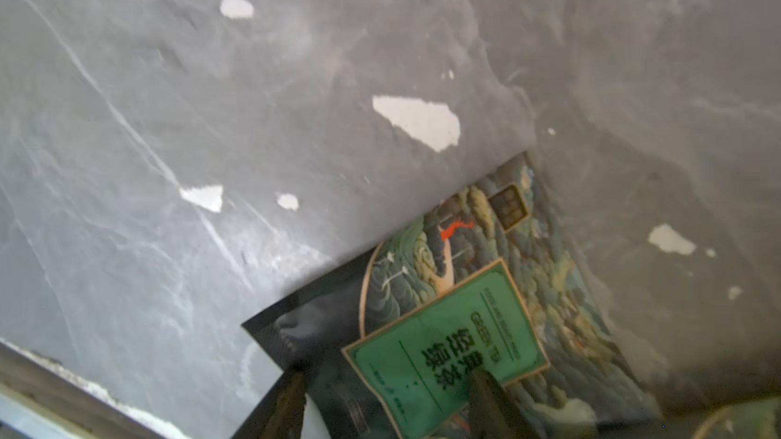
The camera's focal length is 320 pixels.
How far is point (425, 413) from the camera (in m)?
0.09
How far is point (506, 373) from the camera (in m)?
0.09
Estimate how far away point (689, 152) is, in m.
0.09
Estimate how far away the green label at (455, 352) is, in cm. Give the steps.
Real span ≈ 4.9 cm
Edges: (377, 397), (526, 312)
Apparent span = √((526 - 377)² + (397 - 312)²) = 172 px
Depth = focal length · real span / apparent span = 320 · 4.9 / 172 = 9.1 cm
